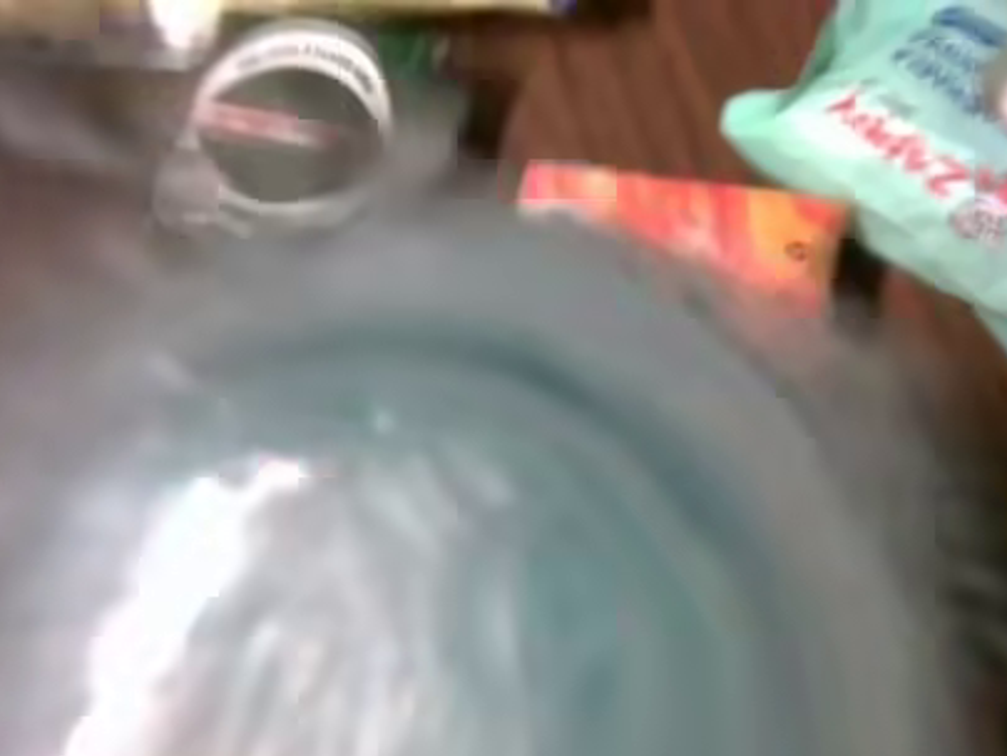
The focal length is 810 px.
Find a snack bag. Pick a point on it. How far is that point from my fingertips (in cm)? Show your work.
Where the fingertips would meet: pixel (607, 740), depth ≈ 9.5 cm
Snack bag: pixel (762, 235), depth ≈ 17.3 cm
Ahead = object depth − fingertip depth = 17.3 − 9.5 = 7.8 cm
Right of the fingertips ≈ 3.3 cm
Down from the fingertips ≈ -8.0 cm
Straight-line distance = √(ahead² + right² + down²) = √(7.8² + 3.3² + (-8.0)²) = 11.7 cm
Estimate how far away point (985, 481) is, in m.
0.185
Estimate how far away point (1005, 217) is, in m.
0.162
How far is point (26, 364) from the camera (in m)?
0.220
